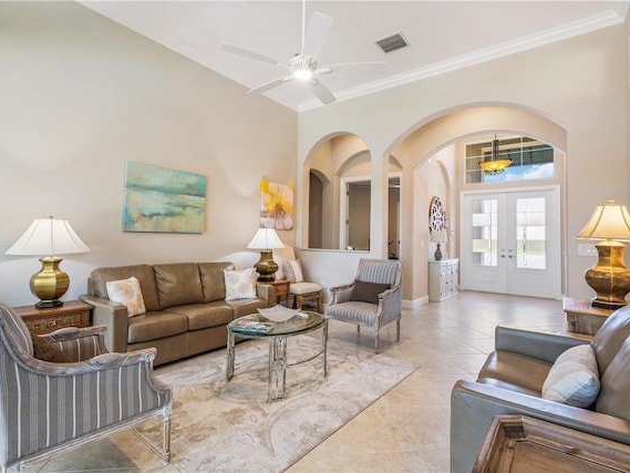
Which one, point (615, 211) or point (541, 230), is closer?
point (615, 211)

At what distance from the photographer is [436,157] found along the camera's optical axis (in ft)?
24.2

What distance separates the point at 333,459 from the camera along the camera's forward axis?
1.88m

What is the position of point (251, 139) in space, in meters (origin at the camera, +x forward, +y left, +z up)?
(5.08, 1.00, 1.52)

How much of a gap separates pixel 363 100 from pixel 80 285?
459cm

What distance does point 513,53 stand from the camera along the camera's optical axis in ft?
13.3

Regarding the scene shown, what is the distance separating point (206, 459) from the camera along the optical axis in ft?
6.02

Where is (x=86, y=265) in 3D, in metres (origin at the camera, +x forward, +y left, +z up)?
(3.32, 2.37, -0.30)

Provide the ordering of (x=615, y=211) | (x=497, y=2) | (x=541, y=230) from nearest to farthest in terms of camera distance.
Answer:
(x=615, y=211) < (x=497, y=2) < (x=541, y=230)

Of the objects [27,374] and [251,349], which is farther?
[251,349]

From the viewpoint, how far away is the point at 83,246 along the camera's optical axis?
2859mm

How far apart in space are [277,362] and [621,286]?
2813 millimetres

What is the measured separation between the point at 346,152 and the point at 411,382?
5203 millimetres

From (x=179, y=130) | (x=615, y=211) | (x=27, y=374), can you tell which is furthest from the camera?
(x=179, y=130)

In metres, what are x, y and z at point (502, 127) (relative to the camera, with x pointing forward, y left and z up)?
(5.46, -3.05, 1.78)

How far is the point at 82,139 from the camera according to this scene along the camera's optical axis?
128 inches

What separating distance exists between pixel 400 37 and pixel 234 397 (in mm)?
4147

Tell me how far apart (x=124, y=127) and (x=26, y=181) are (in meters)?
1.11

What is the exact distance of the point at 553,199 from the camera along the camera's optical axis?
7.23m

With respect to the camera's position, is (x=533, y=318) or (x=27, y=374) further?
(x=533, y=318)

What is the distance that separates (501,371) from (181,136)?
162 inches

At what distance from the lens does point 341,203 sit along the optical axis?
730cm

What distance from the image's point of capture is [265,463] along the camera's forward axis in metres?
1.82
